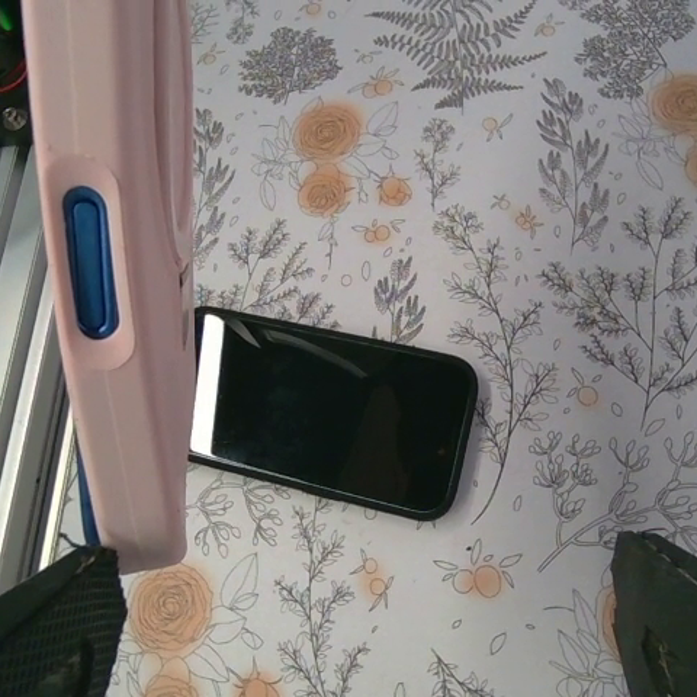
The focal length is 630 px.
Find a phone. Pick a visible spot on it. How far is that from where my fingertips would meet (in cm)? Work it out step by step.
Where the fingertips would meet: at (372, 576), depth ≈ 9.5 cm
Phone: at (333, 410), depth ≈ 28.7 cm
Forward = object depth - fingertip depth = 28.7 - 9.5 = 19.2 cm
Right of the fingertips ≈ -1.4 cm
Down from the fingertips ≈ -0.8 cm
Distance = √(forward² + right² + down²) = √(19.2² + (-1.4)² + (-0.8)²) = 19.3 cm
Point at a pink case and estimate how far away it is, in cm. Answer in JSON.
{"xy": [106, 47], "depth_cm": 7.3}
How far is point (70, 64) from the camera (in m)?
0.072
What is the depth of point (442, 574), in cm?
26.5
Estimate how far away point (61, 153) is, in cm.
7.6
